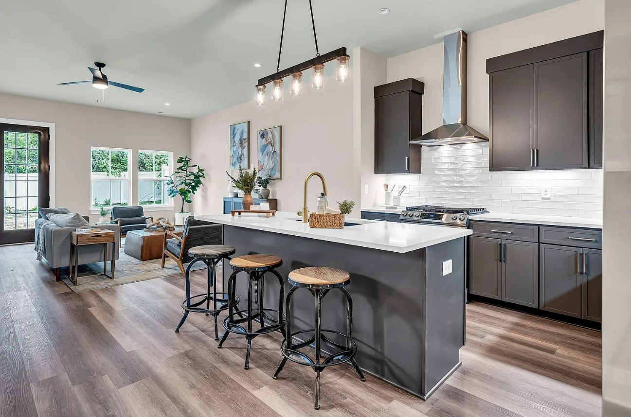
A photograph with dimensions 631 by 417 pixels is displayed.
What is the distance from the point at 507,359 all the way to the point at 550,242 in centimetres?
123

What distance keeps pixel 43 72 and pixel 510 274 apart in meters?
7.04

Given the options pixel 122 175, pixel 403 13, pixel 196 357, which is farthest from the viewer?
pixel 122 175

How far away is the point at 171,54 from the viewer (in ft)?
15.7

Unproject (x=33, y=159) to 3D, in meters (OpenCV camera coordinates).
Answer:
(-5.79, -1.02, 7.26)

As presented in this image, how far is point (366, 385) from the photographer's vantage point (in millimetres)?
2150

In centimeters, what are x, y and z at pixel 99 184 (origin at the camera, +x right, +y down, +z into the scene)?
(-499, -54, 815)

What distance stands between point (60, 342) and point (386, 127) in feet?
13.4

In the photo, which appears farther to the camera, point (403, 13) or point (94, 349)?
point (403, 13)

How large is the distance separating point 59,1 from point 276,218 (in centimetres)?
299

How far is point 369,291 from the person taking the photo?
2260 mm

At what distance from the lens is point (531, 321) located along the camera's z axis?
125 inches

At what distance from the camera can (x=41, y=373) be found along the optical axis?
2.26 meters

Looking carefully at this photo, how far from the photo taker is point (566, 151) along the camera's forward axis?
10.7 feet

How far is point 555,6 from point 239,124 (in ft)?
19.0

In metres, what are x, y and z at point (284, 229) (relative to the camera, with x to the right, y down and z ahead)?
(-0.21, 0.15, 2.46)

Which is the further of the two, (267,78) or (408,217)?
(408,217)

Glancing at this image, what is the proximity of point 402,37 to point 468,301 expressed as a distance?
3116 mm

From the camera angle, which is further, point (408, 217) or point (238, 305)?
point (408, 217)

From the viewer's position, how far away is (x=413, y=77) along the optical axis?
466 cm

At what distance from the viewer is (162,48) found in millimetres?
4582

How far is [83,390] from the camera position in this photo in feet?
6.85

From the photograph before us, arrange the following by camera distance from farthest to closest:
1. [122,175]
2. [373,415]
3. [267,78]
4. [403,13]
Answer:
[122,175] > [403,13] > [267,78] > [373,415]
